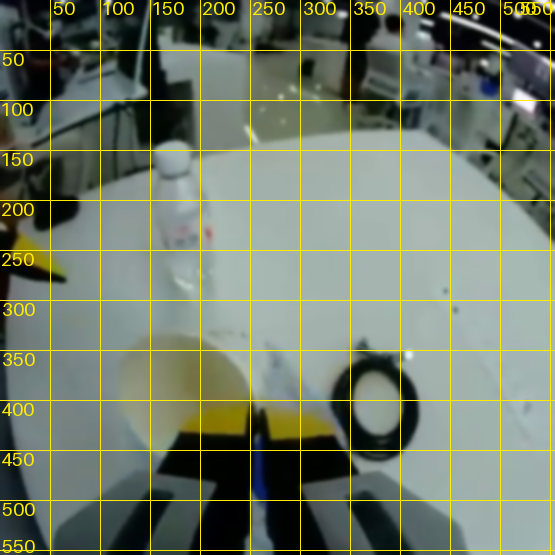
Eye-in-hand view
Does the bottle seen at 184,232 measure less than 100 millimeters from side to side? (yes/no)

yes

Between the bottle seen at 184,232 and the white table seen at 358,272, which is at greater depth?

white table

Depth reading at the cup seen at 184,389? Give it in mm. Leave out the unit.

127

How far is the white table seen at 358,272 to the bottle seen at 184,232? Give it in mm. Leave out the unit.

239

